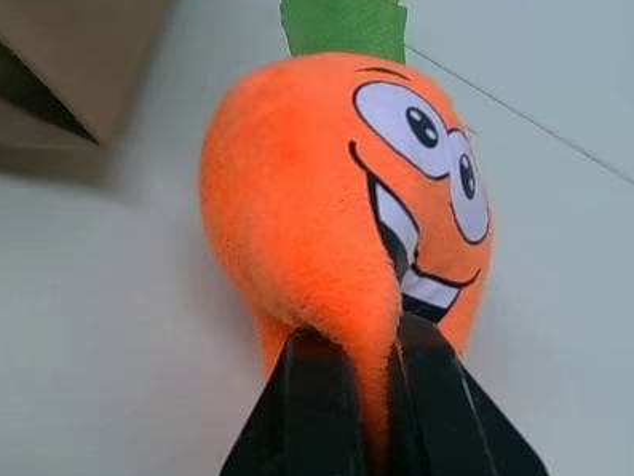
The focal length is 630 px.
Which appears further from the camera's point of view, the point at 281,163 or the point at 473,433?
the point at 281,163

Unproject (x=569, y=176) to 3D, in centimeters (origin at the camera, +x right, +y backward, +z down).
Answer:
(8.6, -21.8, -2.1)

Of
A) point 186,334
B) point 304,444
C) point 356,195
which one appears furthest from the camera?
point 186,334

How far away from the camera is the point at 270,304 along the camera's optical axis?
93 millimetres

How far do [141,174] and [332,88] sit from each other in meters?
0.069

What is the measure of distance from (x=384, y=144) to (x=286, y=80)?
2.1 centimetres

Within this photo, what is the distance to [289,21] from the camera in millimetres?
148

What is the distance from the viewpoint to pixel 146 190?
15.6cm

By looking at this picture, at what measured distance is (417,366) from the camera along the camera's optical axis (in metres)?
0.076

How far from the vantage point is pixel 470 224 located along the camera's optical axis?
12.2 cm

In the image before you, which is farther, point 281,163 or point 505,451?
point 281,163

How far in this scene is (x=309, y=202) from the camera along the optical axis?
9.2cm

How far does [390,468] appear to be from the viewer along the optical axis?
0.237 feet

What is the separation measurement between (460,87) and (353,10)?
0.096 metres

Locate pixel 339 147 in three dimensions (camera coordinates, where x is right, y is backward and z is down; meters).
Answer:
(0.003, -0.100, -0.014)

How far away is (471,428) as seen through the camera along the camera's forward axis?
0.067 meters

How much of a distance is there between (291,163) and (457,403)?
45mm
